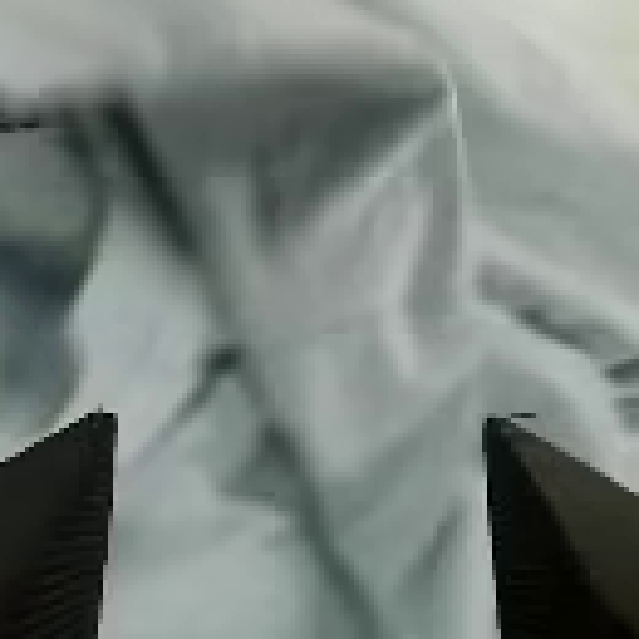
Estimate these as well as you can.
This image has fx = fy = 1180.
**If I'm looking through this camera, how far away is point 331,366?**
Along the camera's viewing axis, point 331,366 is 354 mm out.

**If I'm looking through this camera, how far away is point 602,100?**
Along the camera's viewing axis, point 602,100 is 430 mm out.

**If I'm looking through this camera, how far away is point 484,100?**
Along the camera's viewing axis, point 484,100 is 397 mm out.

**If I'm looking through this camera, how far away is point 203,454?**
Along the camera's viewing axis, point 203,454 is 329 mm out.

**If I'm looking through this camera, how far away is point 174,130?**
Along the camera's viewing axis, point 174,130 is 330 mm out.

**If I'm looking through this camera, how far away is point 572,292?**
Along the camera's viewing axis, point 572,292 is 413 mm out.

